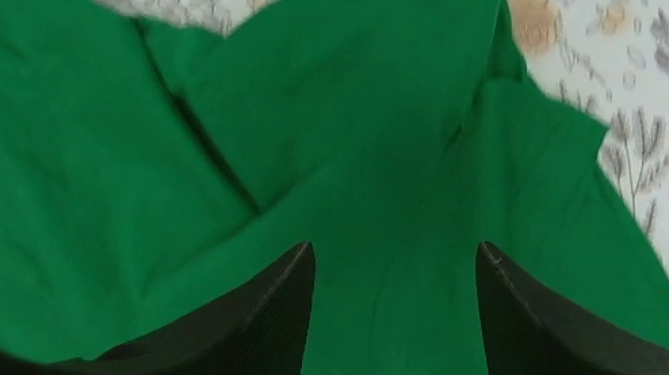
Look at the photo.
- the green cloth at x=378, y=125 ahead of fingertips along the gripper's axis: 98 mm.
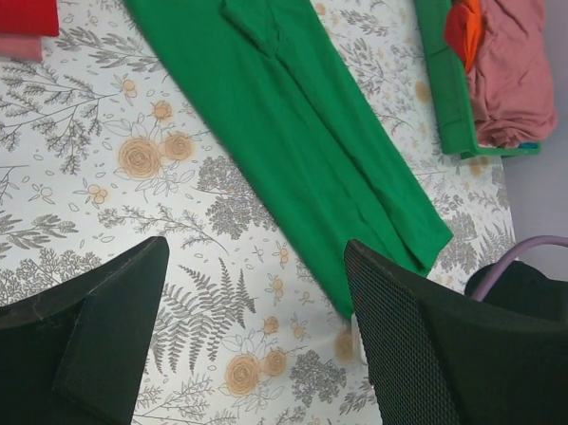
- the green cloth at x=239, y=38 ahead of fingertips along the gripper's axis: 332 mm.
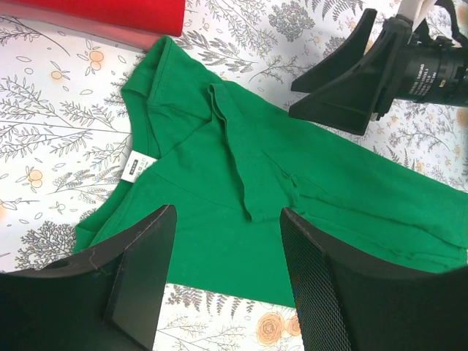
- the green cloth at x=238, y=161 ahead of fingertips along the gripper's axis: 138 mm.
